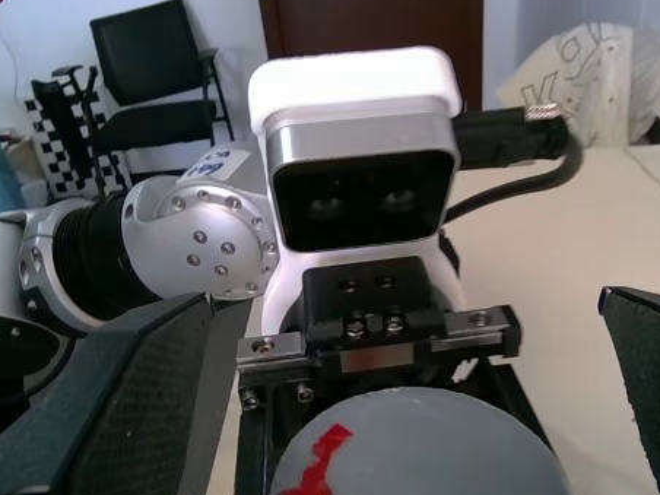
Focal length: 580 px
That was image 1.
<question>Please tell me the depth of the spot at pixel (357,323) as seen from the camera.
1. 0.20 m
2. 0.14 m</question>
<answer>2</answer>
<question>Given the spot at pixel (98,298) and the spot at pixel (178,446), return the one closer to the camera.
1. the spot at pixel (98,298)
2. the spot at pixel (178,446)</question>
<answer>2</answer>
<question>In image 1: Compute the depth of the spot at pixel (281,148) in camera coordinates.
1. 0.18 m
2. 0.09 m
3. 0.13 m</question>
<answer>3</answer>
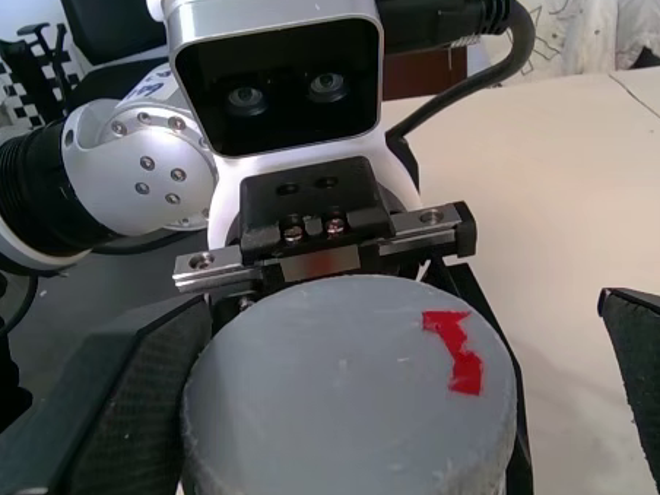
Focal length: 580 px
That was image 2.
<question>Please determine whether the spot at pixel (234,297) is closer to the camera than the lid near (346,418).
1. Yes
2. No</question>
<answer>2</answer>
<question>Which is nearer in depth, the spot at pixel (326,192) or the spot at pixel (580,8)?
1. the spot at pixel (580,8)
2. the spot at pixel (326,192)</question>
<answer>2</answer>
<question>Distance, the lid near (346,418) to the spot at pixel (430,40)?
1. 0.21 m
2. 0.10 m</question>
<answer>2</answer>
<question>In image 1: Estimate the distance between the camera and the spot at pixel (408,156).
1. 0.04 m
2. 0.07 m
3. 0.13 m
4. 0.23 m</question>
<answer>3</answer>
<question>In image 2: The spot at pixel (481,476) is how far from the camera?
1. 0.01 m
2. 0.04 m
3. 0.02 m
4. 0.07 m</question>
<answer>4</answer>
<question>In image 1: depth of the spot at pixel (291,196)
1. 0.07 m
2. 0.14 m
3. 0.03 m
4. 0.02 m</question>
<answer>2</answer>
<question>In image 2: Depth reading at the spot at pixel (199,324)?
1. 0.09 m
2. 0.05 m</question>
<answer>1</answer>
